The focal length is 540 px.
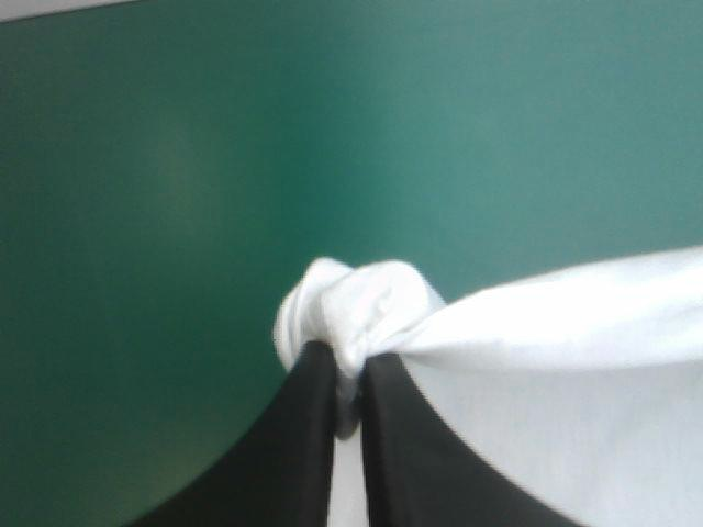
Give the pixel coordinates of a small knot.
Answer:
(352, 314)

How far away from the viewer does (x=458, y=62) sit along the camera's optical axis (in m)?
0.307

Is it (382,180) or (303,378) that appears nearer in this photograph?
(303,378)

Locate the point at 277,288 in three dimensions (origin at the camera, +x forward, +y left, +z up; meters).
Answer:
(0.276, 0.036, -0.027)

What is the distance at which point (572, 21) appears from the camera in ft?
1.013

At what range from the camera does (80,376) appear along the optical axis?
27.0cm

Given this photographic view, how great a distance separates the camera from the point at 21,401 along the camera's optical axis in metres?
0.269

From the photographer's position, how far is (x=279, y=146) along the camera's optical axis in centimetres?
30.1

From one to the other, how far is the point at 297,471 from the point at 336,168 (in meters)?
0.233

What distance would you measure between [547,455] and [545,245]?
99mm

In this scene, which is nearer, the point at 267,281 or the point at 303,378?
the point at 303,378

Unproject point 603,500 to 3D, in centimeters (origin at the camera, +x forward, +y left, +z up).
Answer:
(21.3, -9.9, -10.3)

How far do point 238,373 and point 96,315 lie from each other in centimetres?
8.2

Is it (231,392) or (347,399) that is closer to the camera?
(347,399)

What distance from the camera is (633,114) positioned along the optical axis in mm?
288

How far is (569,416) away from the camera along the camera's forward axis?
0.221m

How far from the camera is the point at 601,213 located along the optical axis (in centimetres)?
27.3

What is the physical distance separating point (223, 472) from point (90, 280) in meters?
0.246
